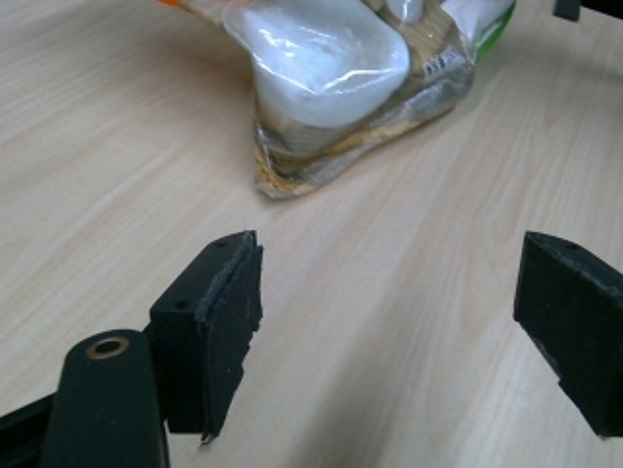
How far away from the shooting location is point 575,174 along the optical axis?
0.216 metres

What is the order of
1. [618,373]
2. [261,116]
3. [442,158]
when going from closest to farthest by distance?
1. [618,373]
2. [261,116]
3. [442,158]

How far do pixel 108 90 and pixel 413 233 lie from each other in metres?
0.178

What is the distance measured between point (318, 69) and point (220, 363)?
0.505 ft

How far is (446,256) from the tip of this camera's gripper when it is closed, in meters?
0.079

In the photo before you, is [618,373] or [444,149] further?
[444,149]

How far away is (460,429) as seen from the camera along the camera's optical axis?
5.44 inches

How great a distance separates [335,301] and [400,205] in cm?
6.0

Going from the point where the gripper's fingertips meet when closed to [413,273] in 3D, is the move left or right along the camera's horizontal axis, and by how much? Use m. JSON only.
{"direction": "right", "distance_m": 0.022}

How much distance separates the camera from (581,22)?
0.329m

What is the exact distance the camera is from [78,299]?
16.2 centimetres

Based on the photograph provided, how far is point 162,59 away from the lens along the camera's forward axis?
255mm

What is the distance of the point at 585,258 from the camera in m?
0.082

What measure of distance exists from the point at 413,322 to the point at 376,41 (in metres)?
0.133

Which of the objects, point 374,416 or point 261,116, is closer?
point 374,416

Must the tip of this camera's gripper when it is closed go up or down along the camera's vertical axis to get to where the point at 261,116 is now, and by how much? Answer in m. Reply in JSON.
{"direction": "up", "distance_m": 0.060}

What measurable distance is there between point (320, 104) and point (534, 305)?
0.131 metres

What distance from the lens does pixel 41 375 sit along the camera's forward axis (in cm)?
14.6

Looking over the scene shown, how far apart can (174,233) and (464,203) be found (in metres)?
0.133

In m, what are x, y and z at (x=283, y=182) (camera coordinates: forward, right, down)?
(0.193, -0.012, -0.023)

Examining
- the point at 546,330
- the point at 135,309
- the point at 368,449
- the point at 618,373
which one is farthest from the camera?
the point at 135,309

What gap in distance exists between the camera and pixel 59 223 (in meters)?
0.182

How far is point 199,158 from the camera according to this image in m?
0.208

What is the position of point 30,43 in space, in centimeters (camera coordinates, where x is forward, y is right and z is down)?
(25.6, -15.9, -10.8)

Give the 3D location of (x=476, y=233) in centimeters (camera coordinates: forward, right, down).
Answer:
(18.9, 7.6, 0.0)

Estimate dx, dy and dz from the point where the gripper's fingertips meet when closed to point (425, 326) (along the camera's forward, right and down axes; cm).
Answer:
(4.8, 2.4, 2.8)

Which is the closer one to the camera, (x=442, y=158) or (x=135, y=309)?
(x=135, y=309)
